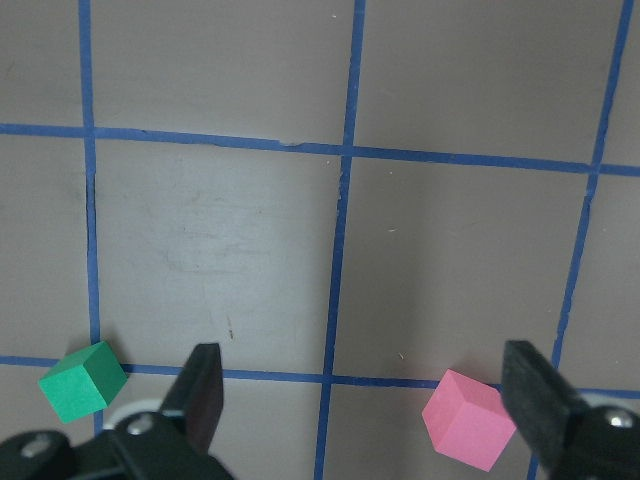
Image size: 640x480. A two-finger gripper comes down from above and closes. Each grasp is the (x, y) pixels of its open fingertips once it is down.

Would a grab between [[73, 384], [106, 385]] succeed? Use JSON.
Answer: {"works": false, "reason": "too_narrow"}

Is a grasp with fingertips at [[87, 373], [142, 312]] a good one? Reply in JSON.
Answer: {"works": false, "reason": "finger_hits_object"}

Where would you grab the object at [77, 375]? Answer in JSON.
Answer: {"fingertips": [[71, 341], [104, 410]]}

